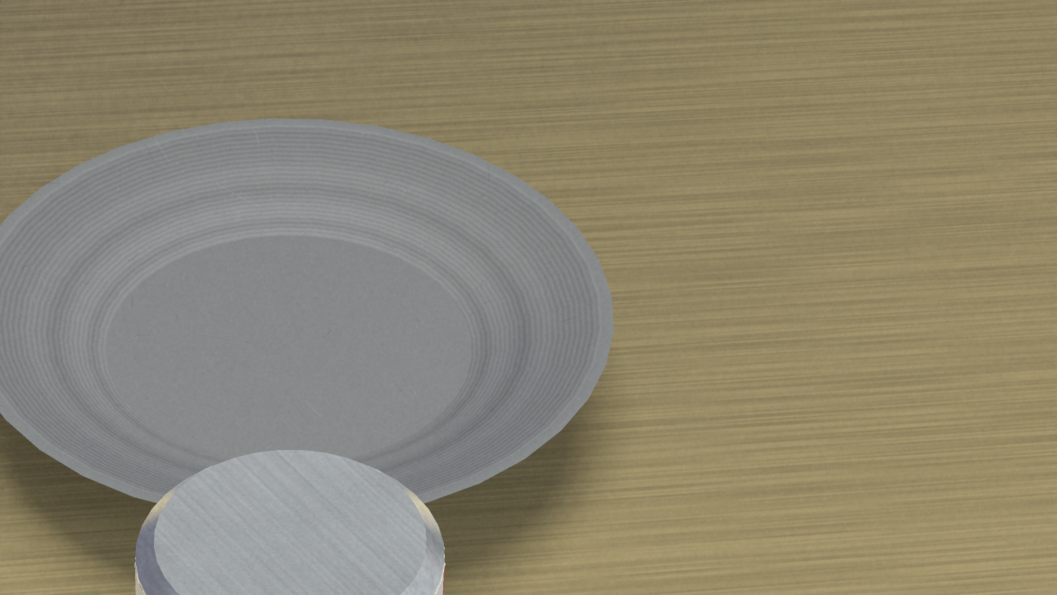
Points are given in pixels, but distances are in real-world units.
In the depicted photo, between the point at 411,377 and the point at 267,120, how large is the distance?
0.367ft

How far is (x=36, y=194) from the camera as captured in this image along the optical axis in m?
1.004

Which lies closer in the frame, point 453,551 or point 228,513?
point 228,513

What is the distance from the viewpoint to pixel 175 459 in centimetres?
92.9

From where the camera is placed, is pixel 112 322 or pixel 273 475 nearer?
pixel 273 475

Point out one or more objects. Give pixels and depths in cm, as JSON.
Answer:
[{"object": "plate", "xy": [295, 307], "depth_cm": 99.2}]

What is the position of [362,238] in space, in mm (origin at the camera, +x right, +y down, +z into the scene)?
(-49, -17, 1017)

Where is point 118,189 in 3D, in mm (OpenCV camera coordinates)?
(-120, -32, 1014)

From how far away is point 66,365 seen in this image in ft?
3.143

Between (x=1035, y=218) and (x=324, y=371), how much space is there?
0.751 ft

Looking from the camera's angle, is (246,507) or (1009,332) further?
(1009,332)

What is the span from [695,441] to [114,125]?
0.223 m

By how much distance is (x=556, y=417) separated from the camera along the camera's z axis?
937mm

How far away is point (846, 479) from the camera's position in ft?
3.116

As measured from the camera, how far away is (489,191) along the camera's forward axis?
101.9 cm

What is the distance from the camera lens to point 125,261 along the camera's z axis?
100.0 cm

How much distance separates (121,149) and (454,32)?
0.454 ft

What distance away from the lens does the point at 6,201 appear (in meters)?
1.032
